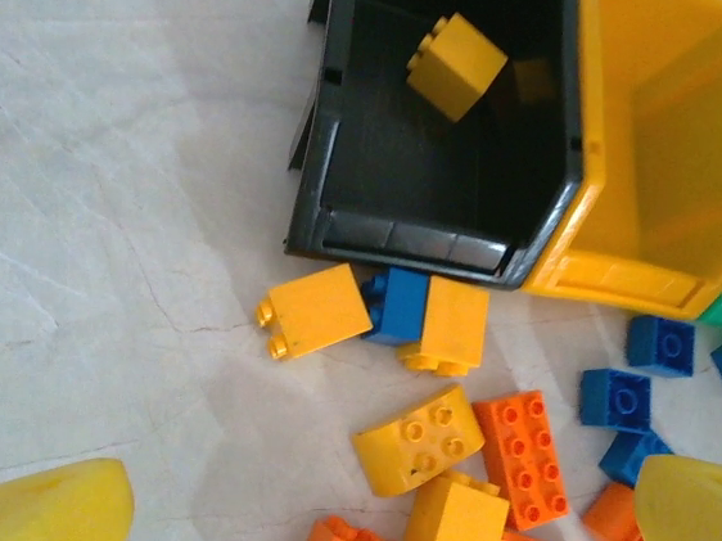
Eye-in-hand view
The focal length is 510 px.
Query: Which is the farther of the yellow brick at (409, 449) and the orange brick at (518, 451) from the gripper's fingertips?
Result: the orange brick
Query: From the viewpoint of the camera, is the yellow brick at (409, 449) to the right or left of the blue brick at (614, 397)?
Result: left
